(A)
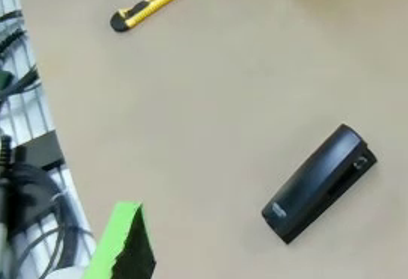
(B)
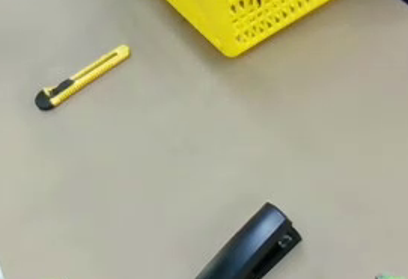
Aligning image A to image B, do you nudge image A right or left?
left
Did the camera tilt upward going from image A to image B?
yes
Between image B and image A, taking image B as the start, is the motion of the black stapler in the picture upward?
yes
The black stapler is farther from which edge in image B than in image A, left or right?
right
